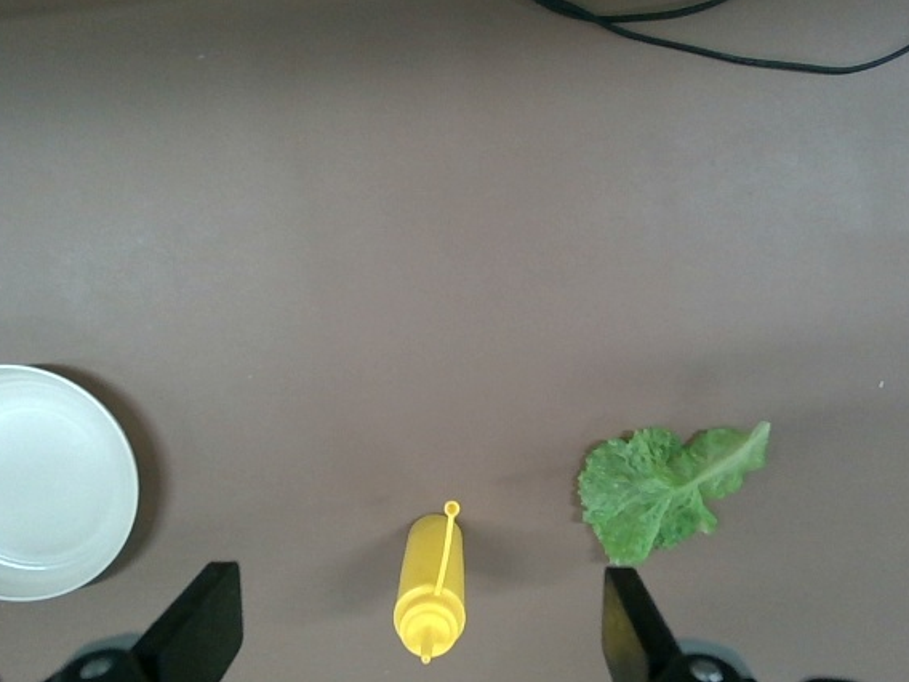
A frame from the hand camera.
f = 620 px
In camera coordinates, the leaf at <647, 484> has a depth of 53.1 centimeters.
In the pointing direction, the distance still to close between the jaws and the yellow squeeze bottle at <429, 601> is 22.9 centimeters.
Relative to where the jaws point in the wrist view, the yellow squeeze bottle at <429, 601> is 13.0 centimeters down.
Taken left-right from the claw, the leaf at <647, 484> is located 16.8 centimeters to the right.
